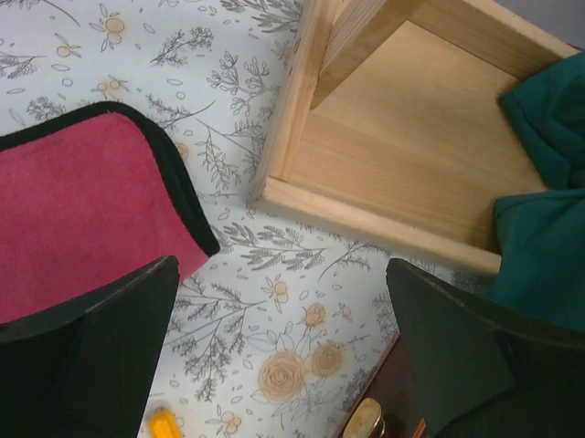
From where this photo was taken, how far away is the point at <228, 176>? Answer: 0.288 m
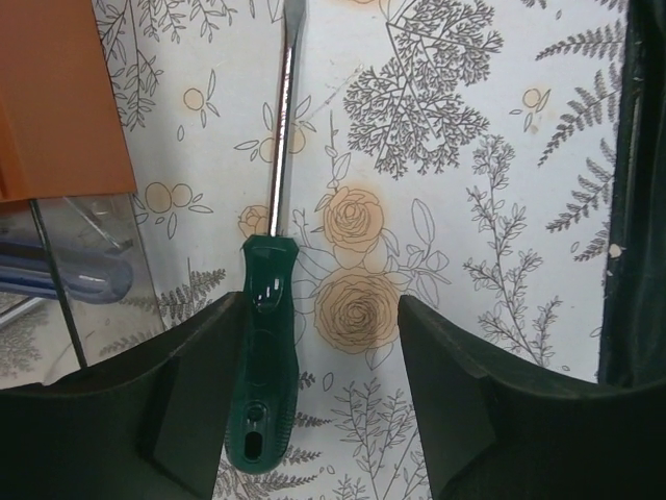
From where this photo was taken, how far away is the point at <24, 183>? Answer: 0.100 m
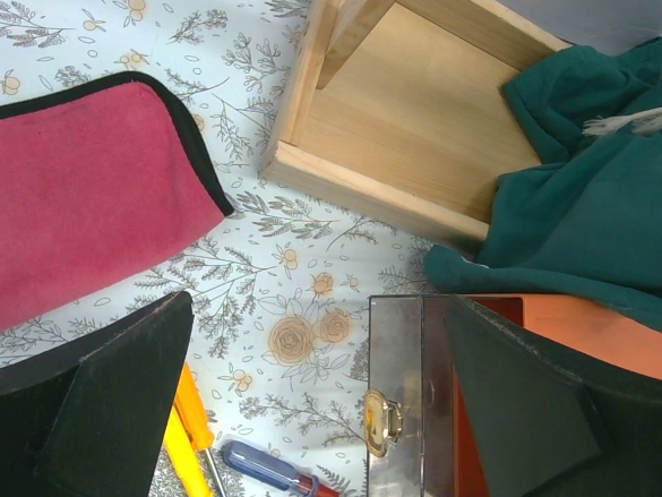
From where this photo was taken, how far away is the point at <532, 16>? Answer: 0.528 m
